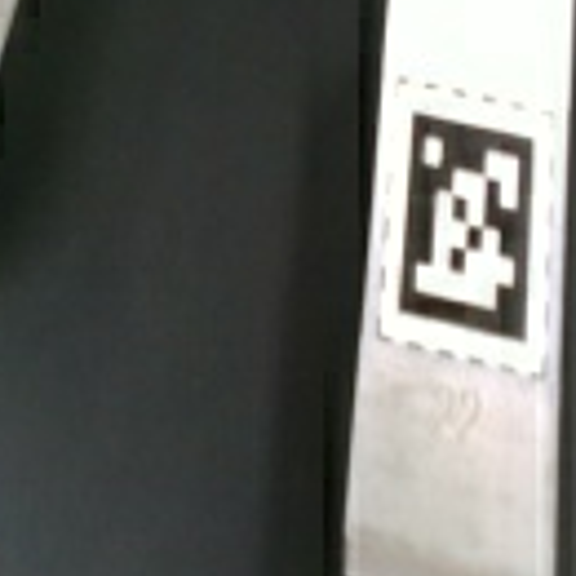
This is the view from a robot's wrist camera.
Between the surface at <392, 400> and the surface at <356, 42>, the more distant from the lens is the surface at <356, 42>.
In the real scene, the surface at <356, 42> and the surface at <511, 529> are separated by 74 millimetres, point to point.
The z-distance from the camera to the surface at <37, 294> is 143 millimetres.
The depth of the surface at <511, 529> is 98 millimetres.
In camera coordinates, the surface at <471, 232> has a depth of 109 millimetres.
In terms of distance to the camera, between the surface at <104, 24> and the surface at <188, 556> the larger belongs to the surface at <104, 24>.
